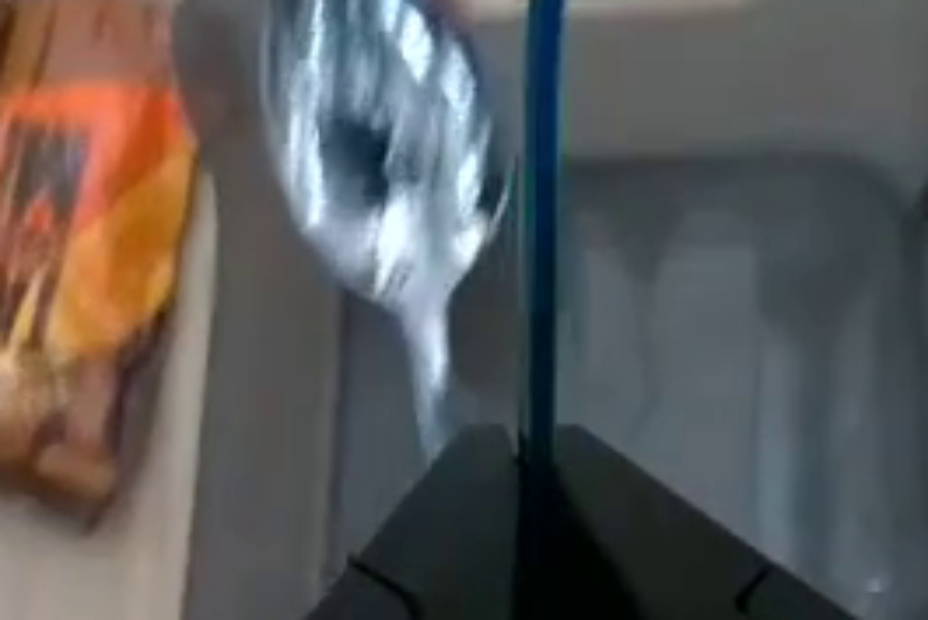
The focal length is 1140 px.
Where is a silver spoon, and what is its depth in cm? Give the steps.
Pixel: (390, 162)
Edge pixels: (292, 214), (501, 154)
Size in the image = sqrt((501 - 292)^2 + (214 - 154)^2) = 217 px
True size: about 3.7 cm
Depth = focal length * true size / size in the image = 1140 * 3.7 / 217 = 19.4 cm
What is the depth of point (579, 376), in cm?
23.2
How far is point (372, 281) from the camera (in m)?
0.199
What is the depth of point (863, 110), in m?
0.222
